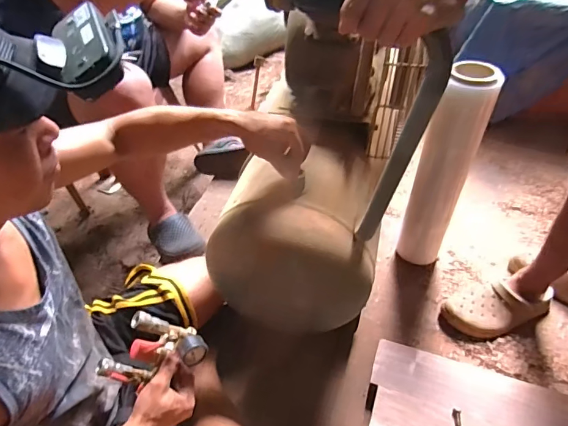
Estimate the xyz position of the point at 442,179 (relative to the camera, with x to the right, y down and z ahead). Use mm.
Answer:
(362, -75, 979)

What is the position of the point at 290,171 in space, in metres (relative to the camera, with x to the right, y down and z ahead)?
(0.009, -0.067, 0.677)

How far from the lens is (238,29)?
2353 millimetres

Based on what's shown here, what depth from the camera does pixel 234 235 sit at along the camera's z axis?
0.697 m

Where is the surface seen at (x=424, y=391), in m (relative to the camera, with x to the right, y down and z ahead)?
(0.280, 0.362, 0.844)

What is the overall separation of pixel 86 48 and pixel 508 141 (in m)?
1.759

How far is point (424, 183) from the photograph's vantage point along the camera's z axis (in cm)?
99.2

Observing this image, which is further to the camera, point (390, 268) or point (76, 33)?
point (390, 268)

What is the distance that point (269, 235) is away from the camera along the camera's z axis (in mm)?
656

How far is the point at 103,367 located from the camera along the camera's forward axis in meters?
0.613

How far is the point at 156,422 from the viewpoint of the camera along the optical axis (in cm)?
59.0

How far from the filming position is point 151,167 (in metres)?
1.105

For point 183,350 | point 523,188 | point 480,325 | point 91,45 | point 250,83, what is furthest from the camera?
point 250,83

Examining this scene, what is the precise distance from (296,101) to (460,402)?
0.677 meters

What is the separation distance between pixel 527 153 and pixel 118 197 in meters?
1.663

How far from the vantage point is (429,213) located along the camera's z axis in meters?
1.028

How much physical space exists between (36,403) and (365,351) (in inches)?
27.63

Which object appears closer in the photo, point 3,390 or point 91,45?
point 91,45

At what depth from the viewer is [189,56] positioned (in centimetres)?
137.5

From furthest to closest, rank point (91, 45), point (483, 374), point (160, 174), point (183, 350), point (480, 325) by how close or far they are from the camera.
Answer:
point (160, 174) → point (480, 325) → point (483, 374) → point (183, 350) → point (91, 45)

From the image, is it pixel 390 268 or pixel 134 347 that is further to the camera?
pixel 390 268

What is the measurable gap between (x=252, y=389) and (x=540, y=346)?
0.677 metres

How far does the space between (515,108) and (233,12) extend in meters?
1.538
